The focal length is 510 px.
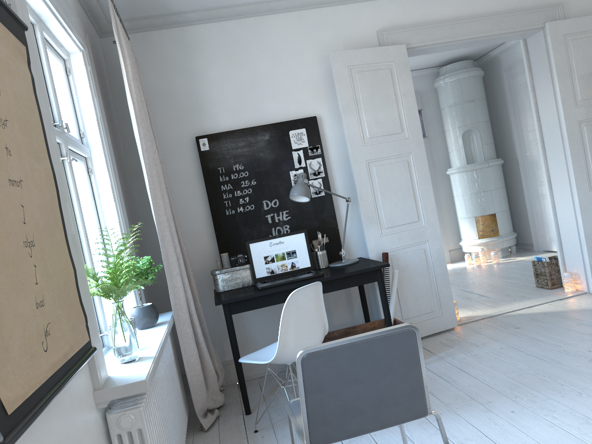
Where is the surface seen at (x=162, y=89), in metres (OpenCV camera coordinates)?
(-1.01, -1.07, 3.87)

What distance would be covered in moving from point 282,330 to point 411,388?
3.50 feet

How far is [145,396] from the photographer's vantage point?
6.43 ft

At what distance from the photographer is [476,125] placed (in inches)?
273

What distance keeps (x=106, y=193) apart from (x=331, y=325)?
2.05 meters

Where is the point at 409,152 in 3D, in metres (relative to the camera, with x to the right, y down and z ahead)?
(0.91, -0.63, 4.10)

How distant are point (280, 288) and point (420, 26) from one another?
2.47m

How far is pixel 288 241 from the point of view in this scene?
12.0 ft

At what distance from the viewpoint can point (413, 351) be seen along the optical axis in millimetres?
1707

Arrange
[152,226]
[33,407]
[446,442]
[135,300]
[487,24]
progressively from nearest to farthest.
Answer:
[33,407] → [446,442] → [135,300] → [152,226] → [487,24]

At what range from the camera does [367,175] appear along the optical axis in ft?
13.0

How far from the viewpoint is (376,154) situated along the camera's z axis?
4.01m

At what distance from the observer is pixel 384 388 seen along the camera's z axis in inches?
67.6

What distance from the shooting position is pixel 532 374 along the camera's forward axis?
302 centimetres

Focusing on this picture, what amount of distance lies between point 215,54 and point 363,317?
2.37 meters

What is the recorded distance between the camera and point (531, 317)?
4124mm

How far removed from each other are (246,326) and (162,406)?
174cm

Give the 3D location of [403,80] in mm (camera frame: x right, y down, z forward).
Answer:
(856, -1203, 4090)

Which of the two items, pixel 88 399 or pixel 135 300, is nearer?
pixel 88 399

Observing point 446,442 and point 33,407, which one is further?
point 446,442

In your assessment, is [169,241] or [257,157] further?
[257,157]

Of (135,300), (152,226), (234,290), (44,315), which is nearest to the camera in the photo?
(44,315)

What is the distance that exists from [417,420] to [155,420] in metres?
1.41
